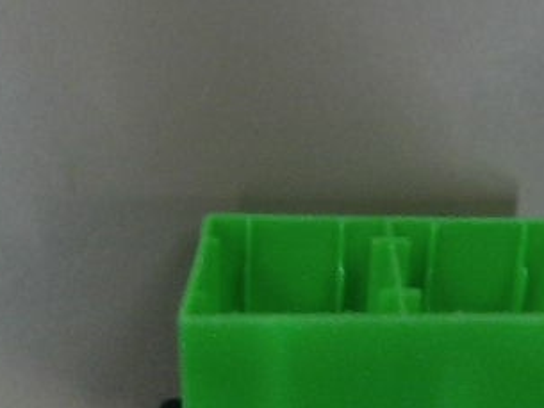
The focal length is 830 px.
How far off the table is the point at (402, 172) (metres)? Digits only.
0.000
